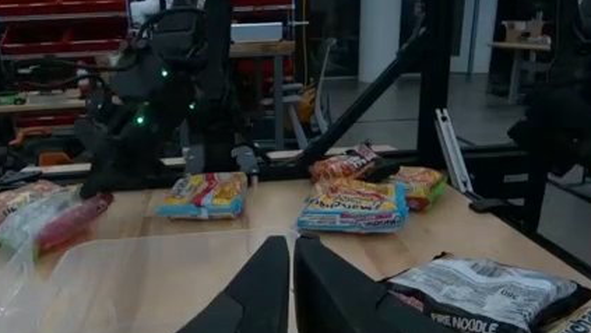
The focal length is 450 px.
the yellow Maruchan beef packet at 590,330 relative offset (hand frame)	Right by 0.240 meters, down by 0.164 meters and forward by 0.183 meters.
